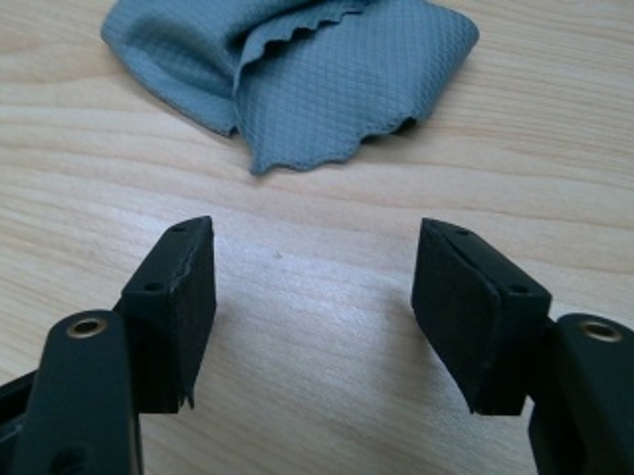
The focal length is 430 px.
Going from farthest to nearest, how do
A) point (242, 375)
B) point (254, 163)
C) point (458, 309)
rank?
point (254, 163)
point (242, 375)
point (458, 309)

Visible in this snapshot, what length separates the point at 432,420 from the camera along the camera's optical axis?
0.099 meters

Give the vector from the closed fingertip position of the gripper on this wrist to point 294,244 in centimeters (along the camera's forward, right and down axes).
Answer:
(0.8, -0.6, -0.5)

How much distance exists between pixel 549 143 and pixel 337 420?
0.365 feet

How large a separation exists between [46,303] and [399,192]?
0.338 feet

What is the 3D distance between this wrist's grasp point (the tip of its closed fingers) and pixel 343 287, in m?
0.010

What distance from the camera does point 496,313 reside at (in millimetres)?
69

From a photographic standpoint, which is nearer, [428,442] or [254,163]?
[428,442]

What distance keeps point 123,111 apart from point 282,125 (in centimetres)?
5.6

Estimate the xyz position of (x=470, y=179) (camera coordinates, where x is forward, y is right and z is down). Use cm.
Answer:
(13.6, 4.7, -1.8)

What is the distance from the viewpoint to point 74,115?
0.141 meters

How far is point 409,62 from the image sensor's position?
0.142 m

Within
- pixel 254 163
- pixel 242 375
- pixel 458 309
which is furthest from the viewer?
pixel 254 163

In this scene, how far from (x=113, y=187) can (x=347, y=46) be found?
0.089 metres

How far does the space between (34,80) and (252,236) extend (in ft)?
0.352

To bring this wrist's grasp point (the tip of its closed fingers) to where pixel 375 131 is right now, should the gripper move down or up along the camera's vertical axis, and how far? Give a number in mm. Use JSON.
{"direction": "up", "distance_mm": 39}

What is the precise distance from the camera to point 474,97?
0.155 metres

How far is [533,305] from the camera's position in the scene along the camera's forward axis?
0.068 meters

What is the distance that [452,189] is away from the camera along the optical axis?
134 millimetres

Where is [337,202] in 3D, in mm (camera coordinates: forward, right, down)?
(128, 6, -10)

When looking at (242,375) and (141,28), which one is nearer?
(242,375)

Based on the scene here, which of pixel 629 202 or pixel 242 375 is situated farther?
pixel 629 202

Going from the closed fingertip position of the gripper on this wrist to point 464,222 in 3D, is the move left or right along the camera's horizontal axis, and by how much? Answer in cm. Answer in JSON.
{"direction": "right", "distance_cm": 4.3}

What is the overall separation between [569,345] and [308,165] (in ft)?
0.287

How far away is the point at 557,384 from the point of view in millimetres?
66

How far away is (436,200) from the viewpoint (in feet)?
0.430

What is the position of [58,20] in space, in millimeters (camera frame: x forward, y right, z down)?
(168, -106, -90)
